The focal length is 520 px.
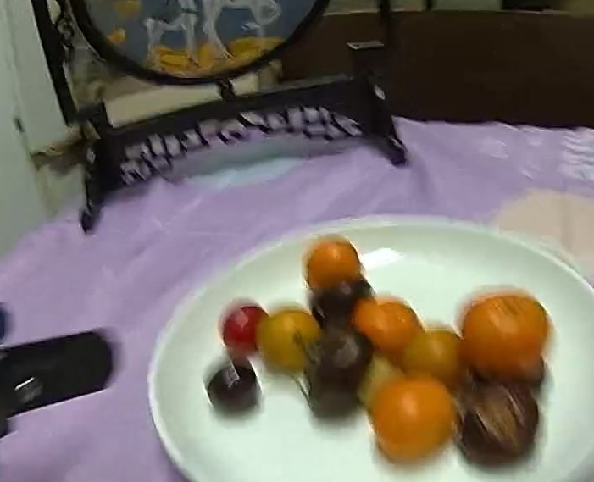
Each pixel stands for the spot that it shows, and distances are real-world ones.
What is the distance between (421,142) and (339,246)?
356 millimetres

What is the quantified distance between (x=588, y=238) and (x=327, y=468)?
0.967 ft

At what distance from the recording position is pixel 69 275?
0.490m

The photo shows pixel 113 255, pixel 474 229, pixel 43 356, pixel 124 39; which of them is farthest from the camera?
pixel 124 39

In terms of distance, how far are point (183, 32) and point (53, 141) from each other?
1.135m

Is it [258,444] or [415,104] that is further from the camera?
[415,104]

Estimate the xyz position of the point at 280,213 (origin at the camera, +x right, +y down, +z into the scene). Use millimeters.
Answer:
(-16, -27, 503)

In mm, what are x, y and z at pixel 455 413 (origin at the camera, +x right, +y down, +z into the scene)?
(71, 77, 217)

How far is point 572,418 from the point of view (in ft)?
0.689

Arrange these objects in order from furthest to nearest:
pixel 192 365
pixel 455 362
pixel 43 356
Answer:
pixel 192 365 > pixel 455 362 > pixel 43 356

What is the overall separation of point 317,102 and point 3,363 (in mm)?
560

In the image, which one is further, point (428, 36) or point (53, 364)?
point (428, 36)

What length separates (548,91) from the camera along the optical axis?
3.567ft

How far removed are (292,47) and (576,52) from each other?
0.789m

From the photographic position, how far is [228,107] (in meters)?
0.621

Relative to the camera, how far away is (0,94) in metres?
1.307

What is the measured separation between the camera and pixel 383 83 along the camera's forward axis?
609 mm

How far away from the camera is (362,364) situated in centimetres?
24.2

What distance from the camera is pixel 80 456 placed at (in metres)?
0.266

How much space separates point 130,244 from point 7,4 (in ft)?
4.106

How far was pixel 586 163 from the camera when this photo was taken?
0.536 m

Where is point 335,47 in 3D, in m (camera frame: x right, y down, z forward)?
(0.081, -0.497, 1.263)

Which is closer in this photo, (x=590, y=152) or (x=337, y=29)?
(x=590, y=152)
